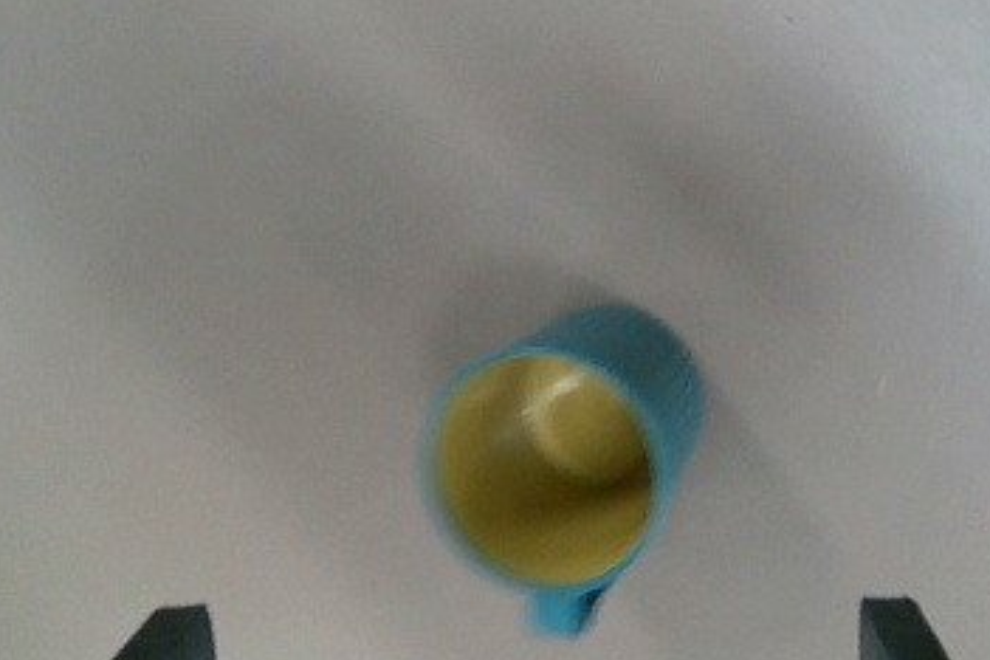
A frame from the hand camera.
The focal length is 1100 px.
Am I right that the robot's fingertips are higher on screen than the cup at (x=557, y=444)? No
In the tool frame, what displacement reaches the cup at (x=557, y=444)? Left 0.8 centimetres; down 6.1 centimetres; forward 26.8 centimetres
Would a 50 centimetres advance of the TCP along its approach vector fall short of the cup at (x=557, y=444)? No
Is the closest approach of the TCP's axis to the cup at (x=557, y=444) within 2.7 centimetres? No
